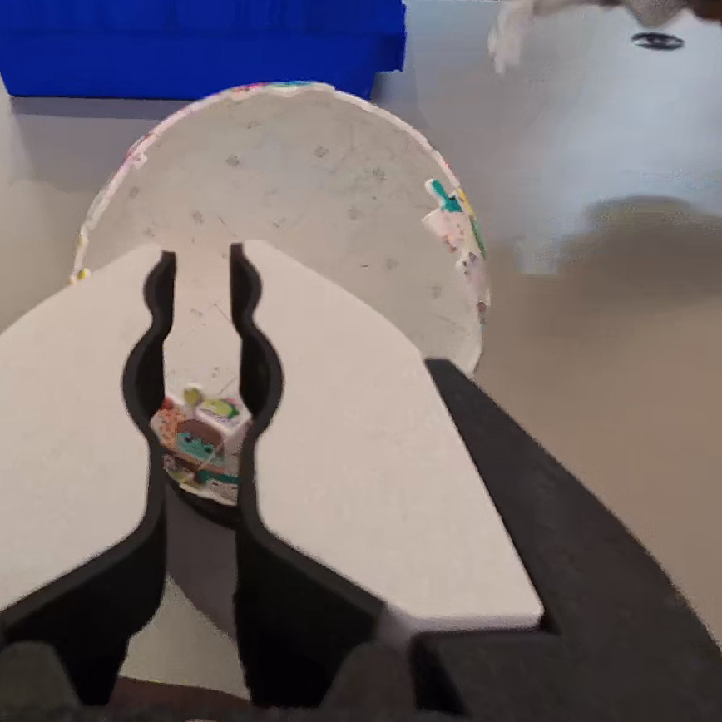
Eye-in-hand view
(1) What's the depth to the spot at pixel x=185, y=376? [centimetres] A rough figure will do.
Solution: 17
(2) Work out how far the spot at pixel x=397, y=216 is from the camera's viewpoint. [centimetres] A rough figure will do.
Solution: 18
(3) Checking: how far is the spot at pixel x=590, y=501 from my camera right now? [centimetres] A rough figure will do.
Solution: 8
